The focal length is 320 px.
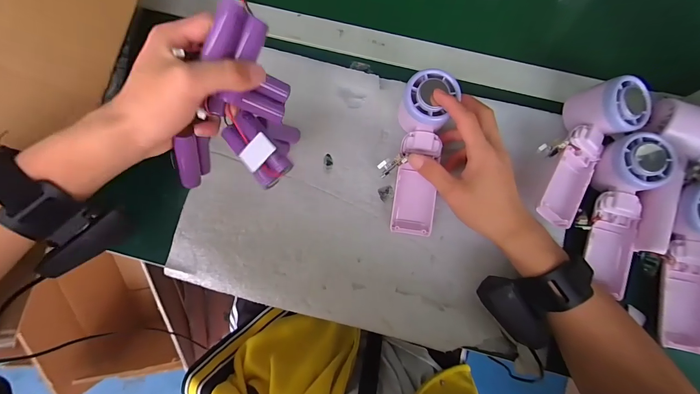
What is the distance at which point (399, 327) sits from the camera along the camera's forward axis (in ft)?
1.069

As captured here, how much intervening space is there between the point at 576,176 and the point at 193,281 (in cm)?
42.1

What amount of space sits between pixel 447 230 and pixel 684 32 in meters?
0.449

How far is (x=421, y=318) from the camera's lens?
1.079ft

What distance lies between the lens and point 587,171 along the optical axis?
331mm

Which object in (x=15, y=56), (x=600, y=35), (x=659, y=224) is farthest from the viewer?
(x=600, y=35)

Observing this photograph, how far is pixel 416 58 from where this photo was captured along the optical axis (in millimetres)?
384

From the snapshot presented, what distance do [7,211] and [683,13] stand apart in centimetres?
77.4

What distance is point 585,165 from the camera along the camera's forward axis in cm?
33.2

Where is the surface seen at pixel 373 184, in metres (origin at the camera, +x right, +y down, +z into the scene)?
(0.027, -0.014, 0.356)

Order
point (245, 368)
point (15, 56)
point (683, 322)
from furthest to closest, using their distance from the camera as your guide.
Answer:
point (245, 368)
point (683, 322)
point (15, 56)

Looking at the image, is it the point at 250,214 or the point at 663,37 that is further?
the point at 663,37

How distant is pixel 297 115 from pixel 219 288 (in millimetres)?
211

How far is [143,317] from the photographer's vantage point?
79.2cm

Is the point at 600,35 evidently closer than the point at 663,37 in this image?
No

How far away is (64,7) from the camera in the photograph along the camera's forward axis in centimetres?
26.7

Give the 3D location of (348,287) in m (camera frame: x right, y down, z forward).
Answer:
(-0.002, 0.094, 0.334)

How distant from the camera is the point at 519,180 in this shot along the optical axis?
0.340 metres

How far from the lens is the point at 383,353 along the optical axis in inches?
19.24

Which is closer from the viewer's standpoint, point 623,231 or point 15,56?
point 15,56

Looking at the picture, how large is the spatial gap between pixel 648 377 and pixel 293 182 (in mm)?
369

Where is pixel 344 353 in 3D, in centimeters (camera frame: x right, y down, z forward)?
(-0.8, 22.5, 45.8)

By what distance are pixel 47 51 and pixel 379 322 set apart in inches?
15.00
